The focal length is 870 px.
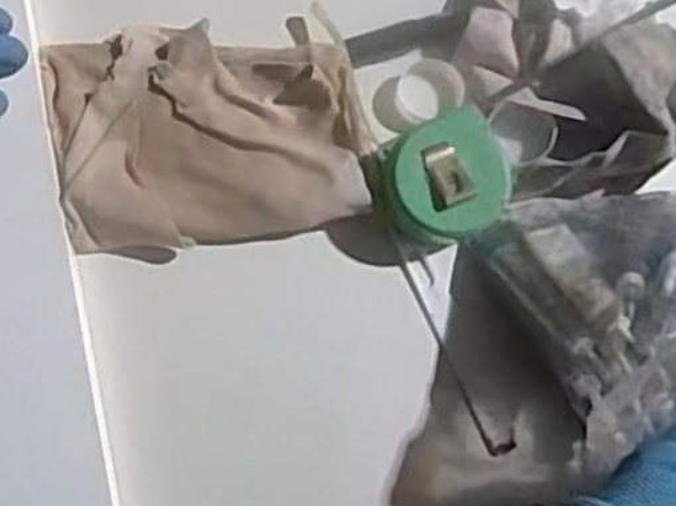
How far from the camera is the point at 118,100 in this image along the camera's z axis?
1.551ft

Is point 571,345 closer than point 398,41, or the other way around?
point 571,345

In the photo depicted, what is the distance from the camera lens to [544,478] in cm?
47.5

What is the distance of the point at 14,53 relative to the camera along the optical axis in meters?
0.454

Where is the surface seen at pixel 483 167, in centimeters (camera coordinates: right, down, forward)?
(7.4, -4.6, 46.4)

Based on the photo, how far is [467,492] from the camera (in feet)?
1.544

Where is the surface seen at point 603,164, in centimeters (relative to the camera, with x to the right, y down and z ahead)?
(13.7, -4.8, 47.4)

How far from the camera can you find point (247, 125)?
0.480m

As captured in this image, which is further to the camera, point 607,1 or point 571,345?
point 607,1

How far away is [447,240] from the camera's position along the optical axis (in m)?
0.487

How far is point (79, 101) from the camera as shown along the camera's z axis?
0.469 m

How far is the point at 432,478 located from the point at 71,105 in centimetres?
28.0

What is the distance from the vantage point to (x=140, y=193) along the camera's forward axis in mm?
457

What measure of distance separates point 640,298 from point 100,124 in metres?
0.289

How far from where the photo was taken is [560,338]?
17.33 inches

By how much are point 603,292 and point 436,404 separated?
0.341 ft

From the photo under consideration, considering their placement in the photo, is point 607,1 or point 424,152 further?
point 607,1

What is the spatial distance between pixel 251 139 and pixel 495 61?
0.145m

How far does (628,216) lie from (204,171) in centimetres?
22.4

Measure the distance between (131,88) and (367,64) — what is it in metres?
0.138

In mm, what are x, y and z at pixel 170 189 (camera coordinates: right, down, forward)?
(-93, -35, 466)
